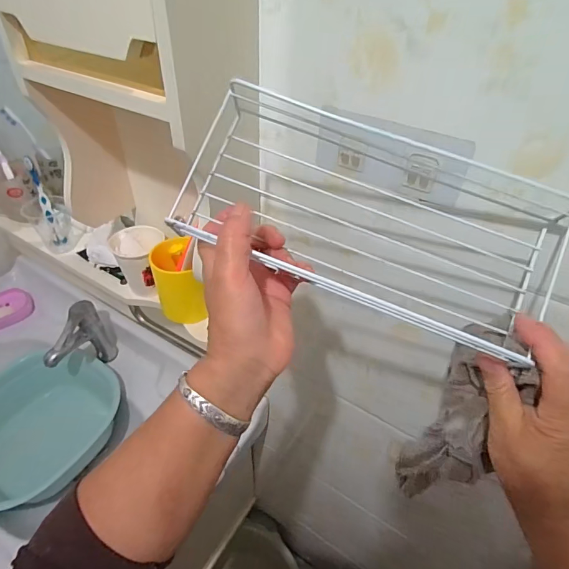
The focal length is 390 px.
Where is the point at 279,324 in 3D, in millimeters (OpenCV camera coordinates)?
(-3, 30, 287)

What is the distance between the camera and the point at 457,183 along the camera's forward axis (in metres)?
0.332

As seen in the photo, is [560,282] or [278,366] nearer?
[278,366]

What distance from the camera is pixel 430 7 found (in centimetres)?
27.6

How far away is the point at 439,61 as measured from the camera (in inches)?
11.49

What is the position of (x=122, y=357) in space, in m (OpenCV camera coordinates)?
(-0.375, 0.169, 0.895)

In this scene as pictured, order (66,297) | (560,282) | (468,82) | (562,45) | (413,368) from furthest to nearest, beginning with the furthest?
(66,297), (413,368), (560,282), (468,82), (562,45)

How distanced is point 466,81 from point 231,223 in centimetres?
20.8

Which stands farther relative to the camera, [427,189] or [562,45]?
[427,189]

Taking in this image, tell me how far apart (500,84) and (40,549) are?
1.474 feet

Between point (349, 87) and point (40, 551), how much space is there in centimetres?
41.4

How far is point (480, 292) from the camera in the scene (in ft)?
1.259

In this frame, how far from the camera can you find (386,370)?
0.514 m

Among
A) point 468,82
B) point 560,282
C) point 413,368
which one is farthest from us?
point 413,368

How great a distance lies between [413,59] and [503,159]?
0.104 metres

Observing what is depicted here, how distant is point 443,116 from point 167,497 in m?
0.350

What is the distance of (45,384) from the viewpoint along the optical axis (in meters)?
0.852

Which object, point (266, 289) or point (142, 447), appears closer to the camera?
point (142, 447)

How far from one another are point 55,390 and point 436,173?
0.892 meters

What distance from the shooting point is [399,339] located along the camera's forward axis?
1.572 ft

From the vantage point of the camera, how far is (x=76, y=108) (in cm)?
46.6

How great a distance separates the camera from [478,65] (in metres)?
0.280

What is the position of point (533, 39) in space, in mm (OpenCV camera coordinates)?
(164, -162, 256)
